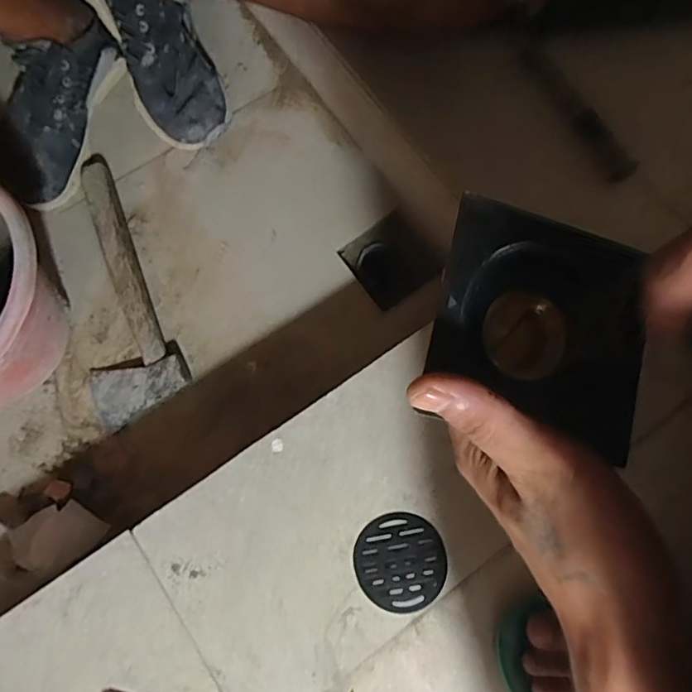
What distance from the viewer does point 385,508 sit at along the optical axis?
45.6cm

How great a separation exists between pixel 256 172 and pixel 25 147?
280mm

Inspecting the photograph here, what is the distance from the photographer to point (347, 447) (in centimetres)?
47.0

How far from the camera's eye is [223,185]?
0.67 meters

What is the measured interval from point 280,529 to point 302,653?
3.83 inches

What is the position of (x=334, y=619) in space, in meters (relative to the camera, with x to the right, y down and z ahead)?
(-0.009, 0.225, 0.431)

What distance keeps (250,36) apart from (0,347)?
1.764 feet

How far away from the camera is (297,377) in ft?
2.01

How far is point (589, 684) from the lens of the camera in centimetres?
18.2

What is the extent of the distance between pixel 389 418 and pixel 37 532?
37.0 cm

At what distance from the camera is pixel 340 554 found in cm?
44.5

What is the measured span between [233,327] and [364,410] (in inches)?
9.03

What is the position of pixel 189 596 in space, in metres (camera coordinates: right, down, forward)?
(-0.130, 0.208, 0.435)

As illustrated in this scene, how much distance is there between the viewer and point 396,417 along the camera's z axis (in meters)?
0.47

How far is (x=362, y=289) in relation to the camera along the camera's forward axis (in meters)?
0.64

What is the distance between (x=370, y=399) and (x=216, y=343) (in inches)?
9.14

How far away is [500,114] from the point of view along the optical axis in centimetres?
55.1

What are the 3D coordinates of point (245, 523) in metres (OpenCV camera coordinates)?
(-0.087, 0.153, 0.452)

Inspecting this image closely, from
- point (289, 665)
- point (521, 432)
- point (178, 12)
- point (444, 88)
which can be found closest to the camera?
point (521, 432)

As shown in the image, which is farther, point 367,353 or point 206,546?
point 367,353

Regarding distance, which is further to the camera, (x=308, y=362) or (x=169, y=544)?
(x=308, y=362)

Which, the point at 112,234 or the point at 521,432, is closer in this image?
the point at 521,432

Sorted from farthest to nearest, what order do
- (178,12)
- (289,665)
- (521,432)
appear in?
(178,12) > (289,665) > (521,432)
